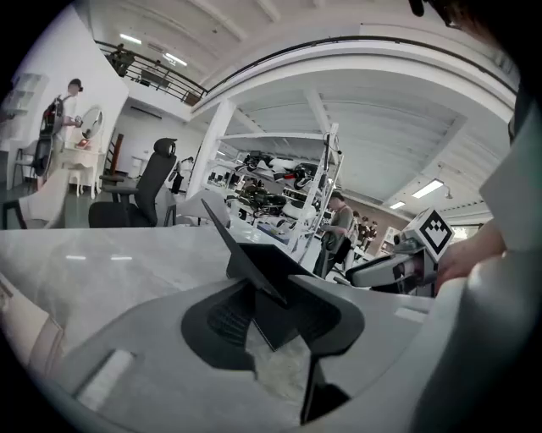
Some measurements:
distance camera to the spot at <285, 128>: 288.0 centimetres
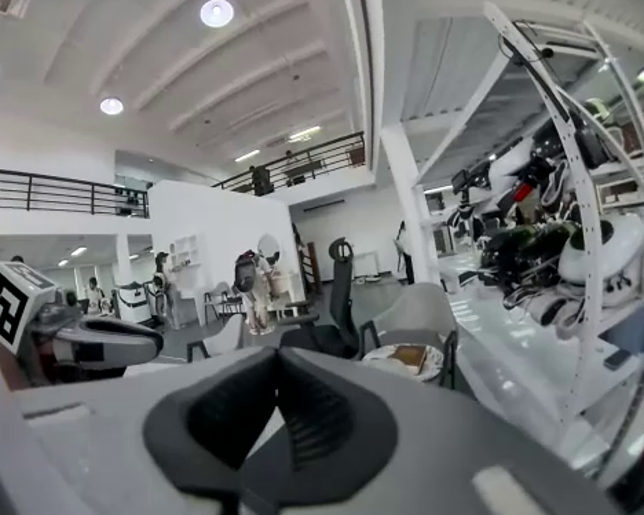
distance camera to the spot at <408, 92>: 207.0 centimetres
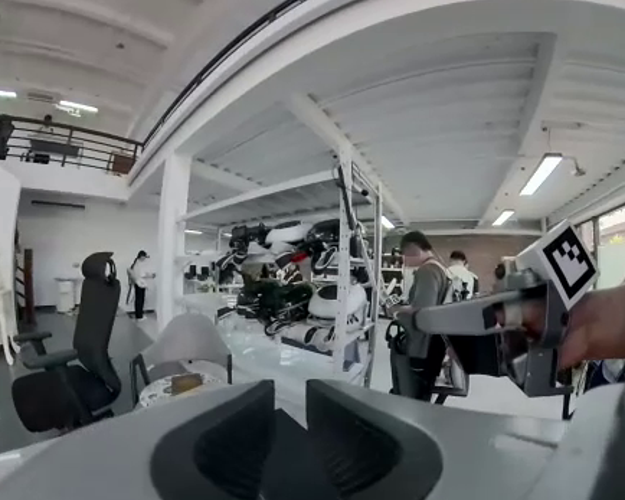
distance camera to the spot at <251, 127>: 231.9 centimetres
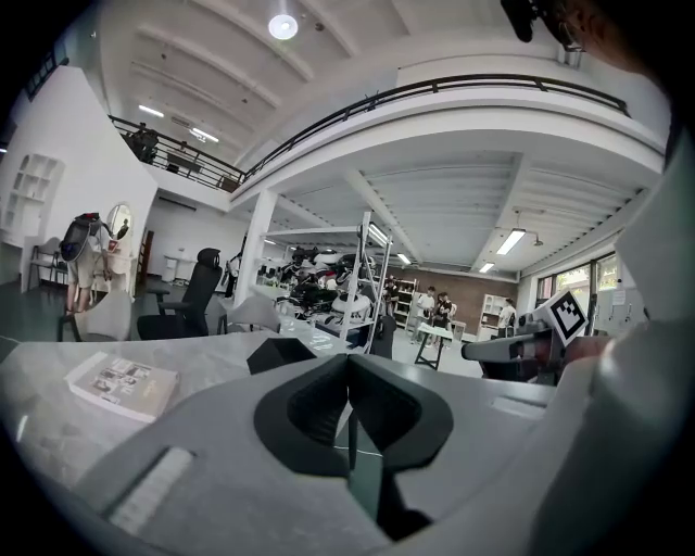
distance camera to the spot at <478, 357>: 17.2 centimetres
